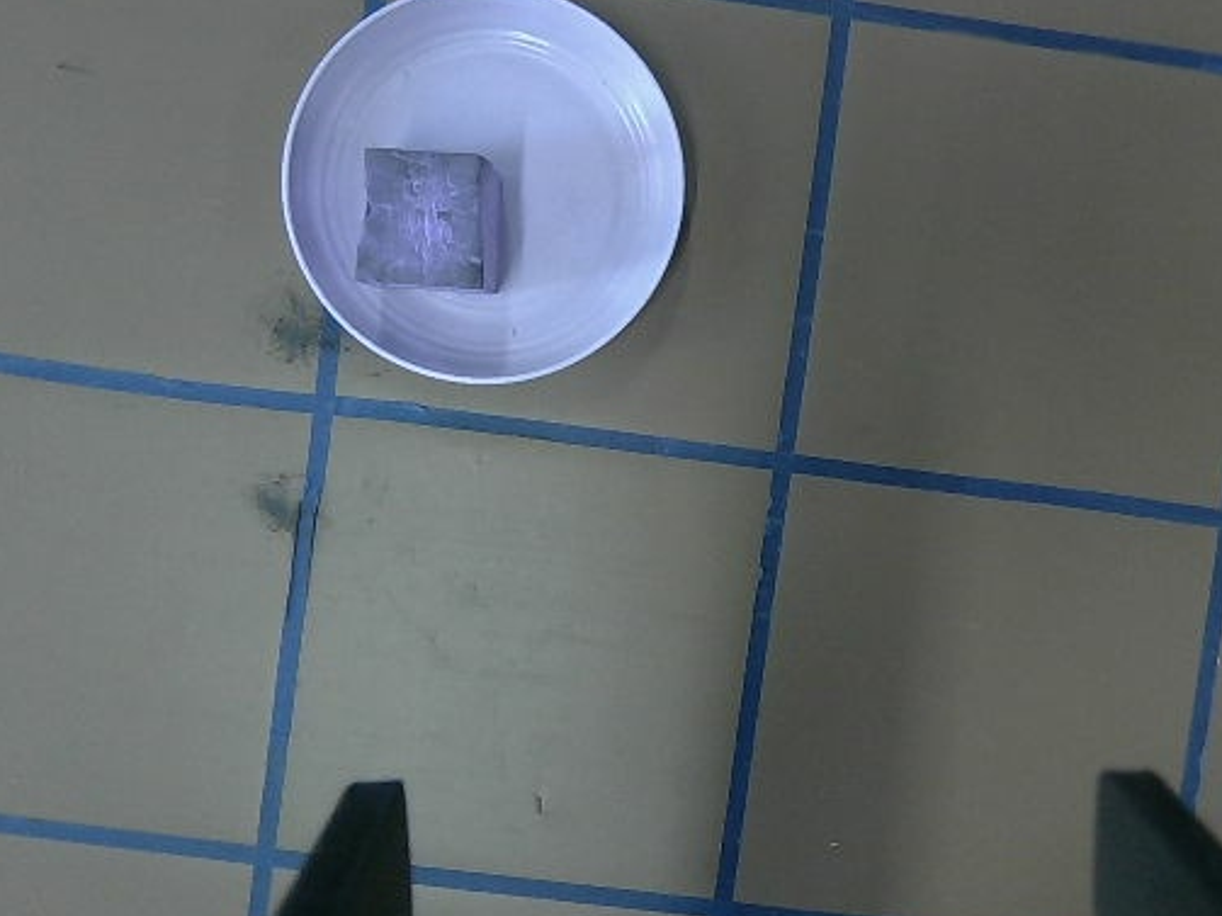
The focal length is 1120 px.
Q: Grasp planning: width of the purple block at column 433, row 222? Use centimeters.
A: 6.5
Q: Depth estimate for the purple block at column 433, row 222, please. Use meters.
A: 0.520
